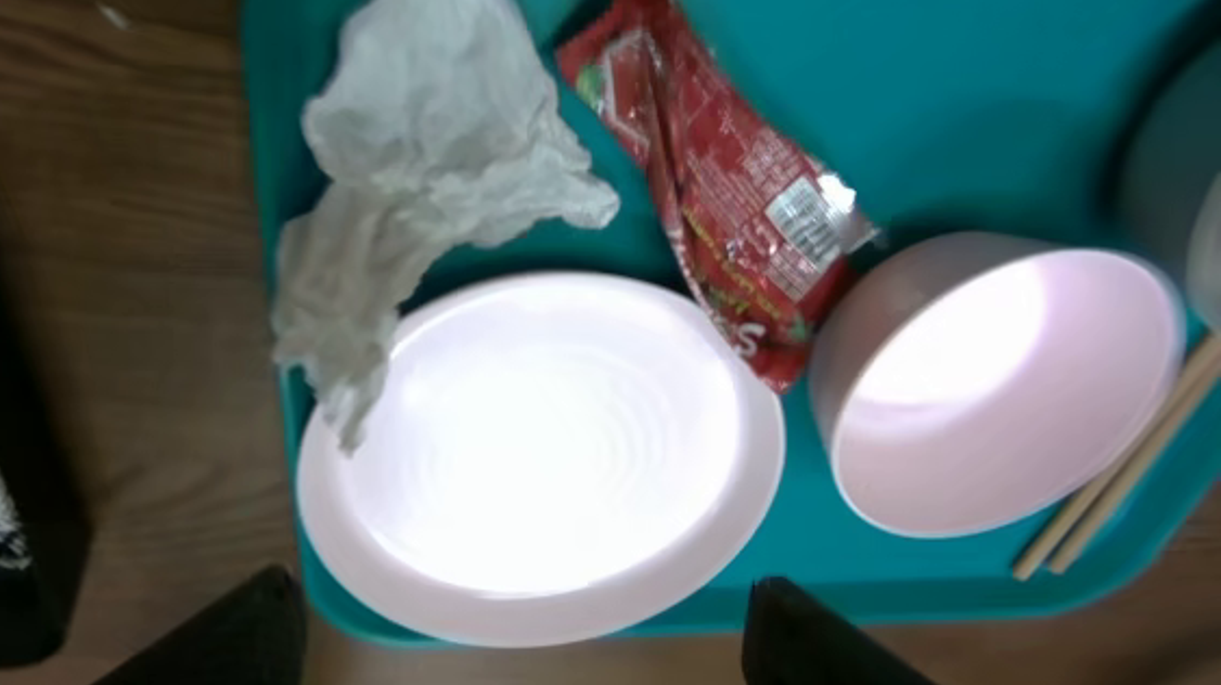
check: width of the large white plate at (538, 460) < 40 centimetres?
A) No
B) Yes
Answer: B)
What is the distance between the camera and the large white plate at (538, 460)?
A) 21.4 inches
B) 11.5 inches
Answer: B)
